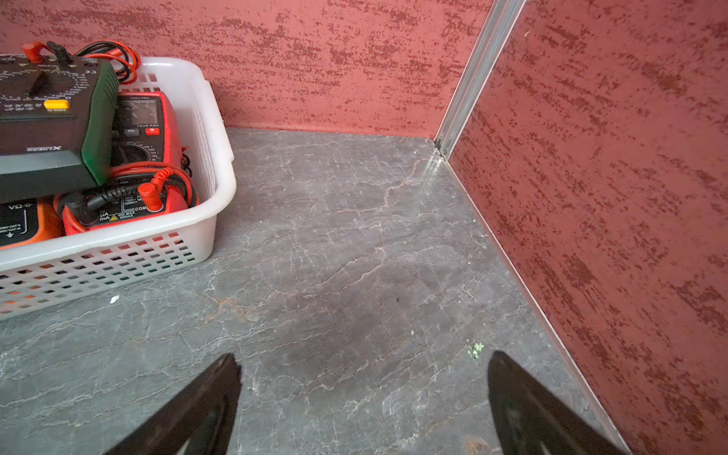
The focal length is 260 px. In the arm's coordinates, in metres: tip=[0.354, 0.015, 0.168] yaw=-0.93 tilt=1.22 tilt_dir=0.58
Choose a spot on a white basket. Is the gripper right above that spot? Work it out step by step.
White basket: at (57, 270)
Going straight down, the gripper lands at: (330, 428)
Error right in the image ~ -0.208 m
Error up in the image ~ 0.073 m
Image right, in the arm's axes = (cos(yaw), sin(yaw)) = (cos(-0.93), sin(-0.93)) = (0.598, -0.802)
Image up, in the arm's axes = (-sin(yaw), cos(yaw)) = (0.802, 0.598)
Move = error right * image right + error up * image up = -0.208 * (0.598, -0.802) + 0.073 * (0.802, 0.598) = (-0.066, 0.210) m
New position = tip + move = (0.354, 0.015) + (-0.066, 0.210) = (0.288, 0.225) m
Length of the move = sqrt((-0.066)**2 + 0.210**2) = 0.220 m
Lined up (within 0.02 m)? 0.220 >= 0.02, so no
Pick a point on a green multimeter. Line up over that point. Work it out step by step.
Green multimeter: at (57, 95)
Going straight down, the gripper lands at: (330, 428)
Error right in the image ~ -0.239 m
Error up in the image ~ 0.176 m
Image right, in the arm's axes = (cos(yaw), sin(yaw)) = (cos(-0.93), sin(-0.93)) = (0.598, -0.802)
Image up, in the arm's axes = (-sin(yaw), cos(yaw)) = (0.802, 0.598)
Move = error right * image right + error up * image up = -0.239 * (0.598, -0.802) + 0.176 * (0.802, 0.598) = (-0.002, 0.297) m
New position = tip + move = (0.354, 0.015) + (-0.002, 0.297) = (0.352, 0.312) m
Length of the move = sqrt((-0.002)**2 + 0.297**2) = 0.297 m
Lined up already (within 0.02 m)? 0.297 >= 0.02, so no
